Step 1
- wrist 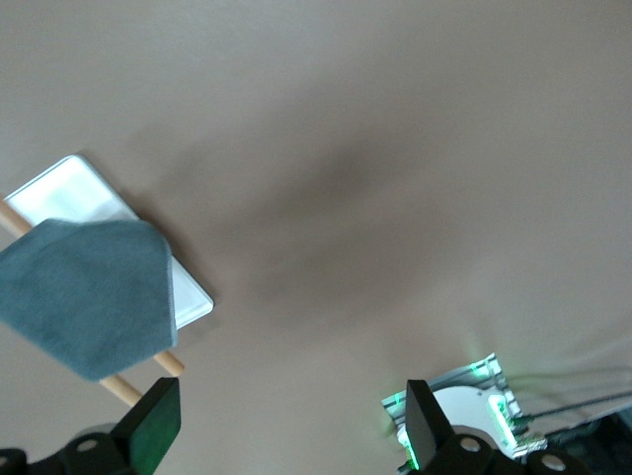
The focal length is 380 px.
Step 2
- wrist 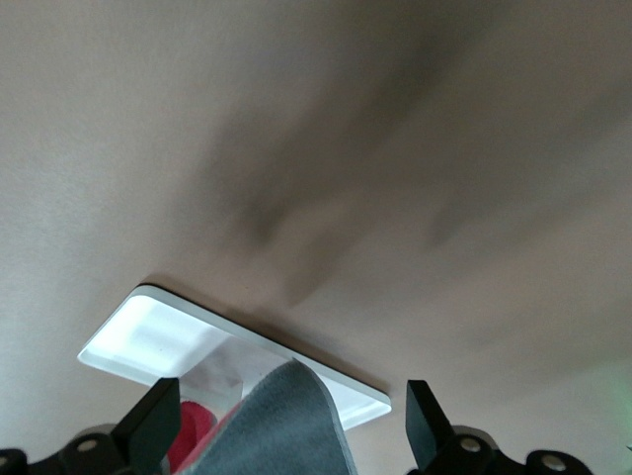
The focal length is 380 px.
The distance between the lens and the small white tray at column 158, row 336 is 27 cm.
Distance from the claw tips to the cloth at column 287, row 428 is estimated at 8 cm.
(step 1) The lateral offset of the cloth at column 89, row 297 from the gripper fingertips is 21 cm to the left.
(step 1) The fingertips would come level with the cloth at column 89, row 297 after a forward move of 19 cm.
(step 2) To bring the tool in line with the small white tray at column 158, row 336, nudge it left.
